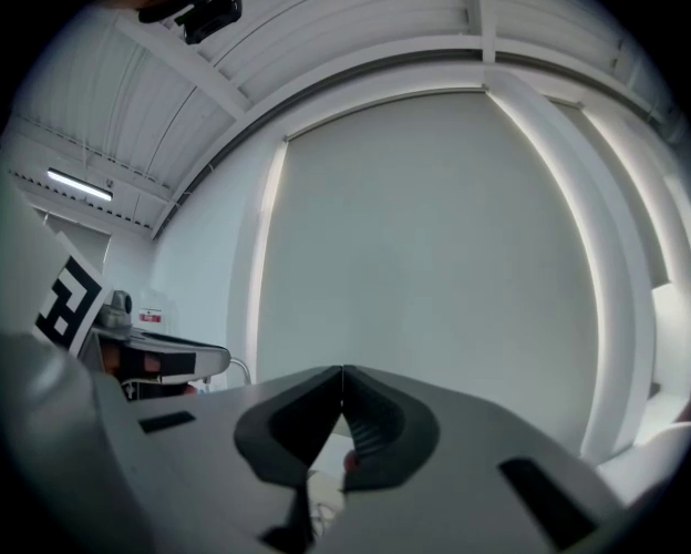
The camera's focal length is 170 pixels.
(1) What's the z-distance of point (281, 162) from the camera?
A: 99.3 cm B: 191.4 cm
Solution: A
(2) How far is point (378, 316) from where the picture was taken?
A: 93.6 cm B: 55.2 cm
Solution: B
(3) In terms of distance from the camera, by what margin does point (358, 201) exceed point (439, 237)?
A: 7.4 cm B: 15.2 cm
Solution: B
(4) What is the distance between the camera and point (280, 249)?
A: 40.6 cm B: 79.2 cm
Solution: B
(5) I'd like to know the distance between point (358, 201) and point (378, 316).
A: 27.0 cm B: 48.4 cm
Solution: B
